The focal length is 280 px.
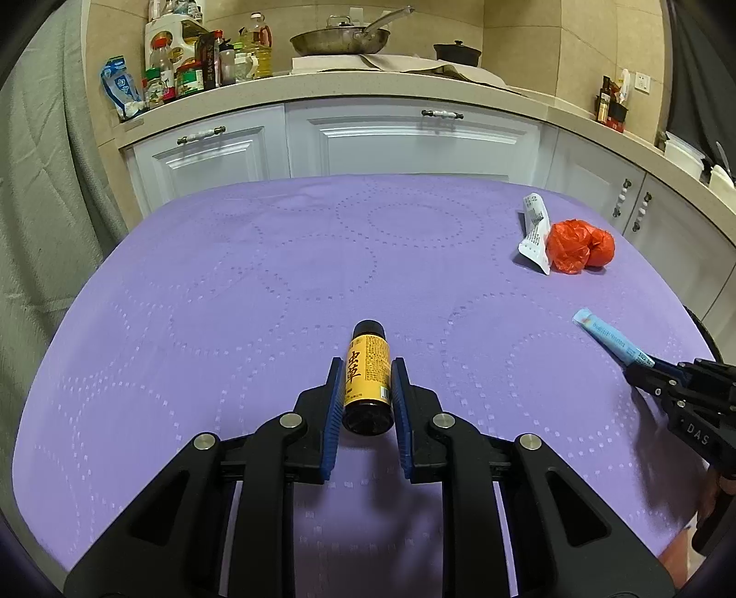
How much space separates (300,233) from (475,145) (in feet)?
2.260

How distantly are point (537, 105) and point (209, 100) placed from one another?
91.6 centimetres

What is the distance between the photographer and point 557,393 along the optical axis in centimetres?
14.8

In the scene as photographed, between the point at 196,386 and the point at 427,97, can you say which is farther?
the point at 427,97

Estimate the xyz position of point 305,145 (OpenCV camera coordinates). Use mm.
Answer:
(-153, -366, 600)

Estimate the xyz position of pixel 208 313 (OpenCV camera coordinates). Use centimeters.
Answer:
(-12.6, 1.2, 19.6)

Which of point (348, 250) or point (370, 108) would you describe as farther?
point (370, 108)

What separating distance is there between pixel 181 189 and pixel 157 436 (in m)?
0.652

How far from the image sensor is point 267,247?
261mm

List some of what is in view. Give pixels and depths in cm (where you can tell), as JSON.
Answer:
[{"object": "yellow label", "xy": [369, 367], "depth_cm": 12.2}, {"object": "frying pan", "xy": [340, 38]}, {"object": "purple tablecloth", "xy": [230, 299], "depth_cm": 20.8}, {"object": "grey curtain", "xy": [40, 185]}]

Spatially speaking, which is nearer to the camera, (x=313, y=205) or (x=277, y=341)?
(x=277, y=341)

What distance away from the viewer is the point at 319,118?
0.563 metres

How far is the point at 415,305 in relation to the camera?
0.675 ft

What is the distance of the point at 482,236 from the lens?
283mm

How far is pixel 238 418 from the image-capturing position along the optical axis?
13.8 cm

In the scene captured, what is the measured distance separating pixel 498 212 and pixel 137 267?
445 millimetres

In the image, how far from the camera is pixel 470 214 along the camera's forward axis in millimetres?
320

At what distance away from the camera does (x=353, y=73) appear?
0.493 m
